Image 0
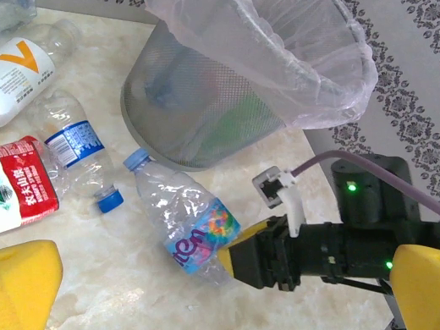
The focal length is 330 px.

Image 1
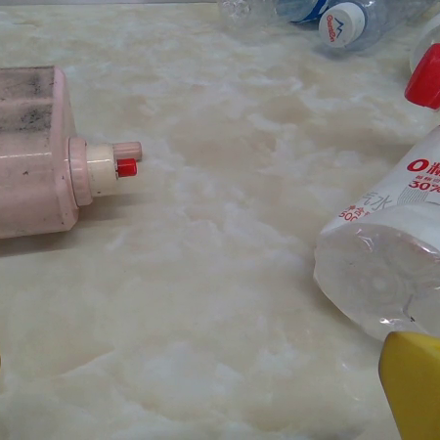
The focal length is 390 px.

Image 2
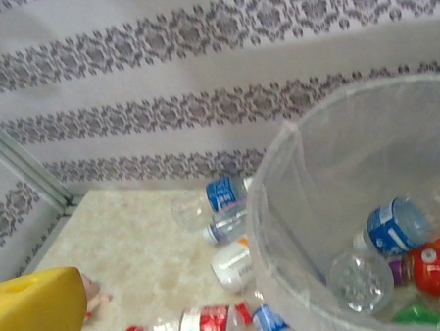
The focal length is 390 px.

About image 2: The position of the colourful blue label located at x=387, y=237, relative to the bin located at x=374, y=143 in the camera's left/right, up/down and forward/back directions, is 0.014 metres to the right, 0.108 metres down and 0.004 metres back.
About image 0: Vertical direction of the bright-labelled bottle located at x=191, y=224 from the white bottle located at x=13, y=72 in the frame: down
